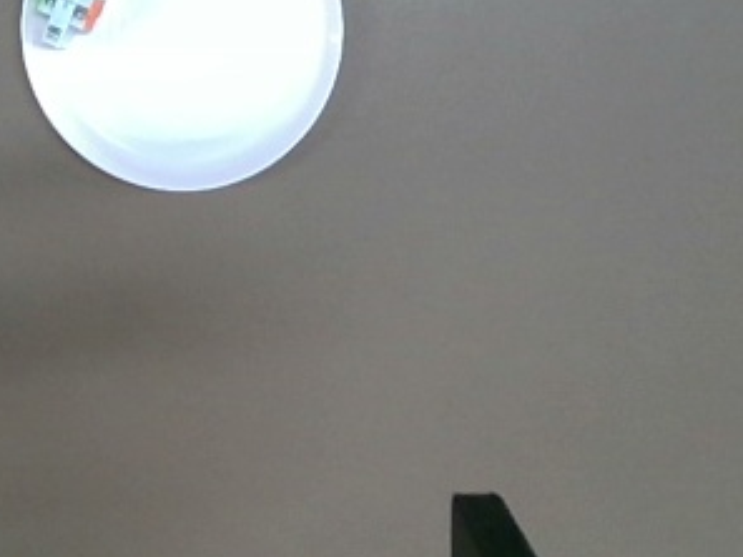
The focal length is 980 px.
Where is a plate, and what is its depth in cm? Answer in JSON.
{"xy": [204, 71], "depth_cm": 57.6}
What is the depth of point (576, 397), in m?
0.604
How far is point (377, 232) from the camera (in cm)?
59.0
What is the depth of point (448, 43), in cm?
57.5
